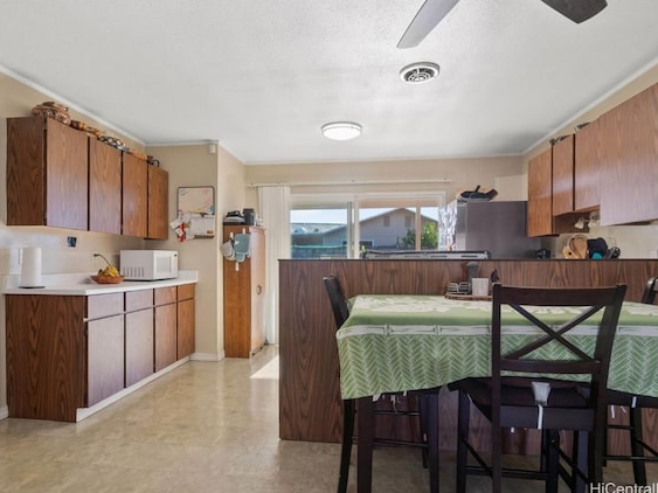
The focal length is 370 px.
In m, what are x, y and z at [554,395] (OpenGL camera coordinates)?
(0.87, -0.58, -1.49)

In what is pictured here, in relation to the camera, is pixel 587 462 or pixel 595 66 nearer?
pixel 587 462

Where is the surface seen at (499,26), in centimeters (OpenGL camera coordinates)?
(95, 123, -214)

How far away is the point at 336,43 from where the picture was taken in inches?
89.1

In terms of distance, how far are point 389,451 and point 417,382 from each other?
1003 millimetres

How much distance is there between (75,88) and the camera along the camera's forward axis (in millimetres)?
2811

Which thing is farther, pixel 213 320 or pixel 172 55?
pixel 213 320

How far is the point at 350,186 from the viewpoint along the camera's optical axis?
5.09m

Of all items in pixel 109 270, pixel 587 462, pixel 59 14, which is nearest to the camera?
pixel 587 462

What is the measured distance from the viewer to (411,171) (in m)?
4.99

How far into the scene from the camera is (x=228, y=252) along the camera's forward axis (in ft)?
13.9

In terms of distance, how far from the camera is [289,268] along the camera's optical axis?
2.37 metres

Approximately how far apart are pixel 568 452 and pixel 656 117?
1.90m

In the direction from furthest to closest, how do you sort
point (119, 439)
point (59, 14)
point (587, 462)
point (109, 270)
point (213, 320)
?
point (213, 320)
point (109, 270)
point (119, 439)
point (59, 14)
point (587, 462)

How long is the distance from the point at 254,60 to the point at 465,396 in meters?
2.31

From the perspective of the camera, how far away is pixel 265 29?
6.92 feet

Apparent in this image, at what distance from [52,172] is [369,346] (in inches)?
102

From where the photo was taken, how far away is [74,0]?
1.83 metres

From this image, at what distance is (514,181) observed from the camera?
189 inches

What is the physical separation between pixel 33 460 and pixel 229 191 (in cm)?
319

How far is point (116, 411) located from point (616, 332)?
310 cm

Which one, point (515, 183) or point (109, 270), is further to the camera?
point (515, 183)

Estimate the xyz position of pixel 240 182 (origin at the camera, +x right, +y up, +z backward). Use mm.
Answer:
(-1196, 854, -4952)
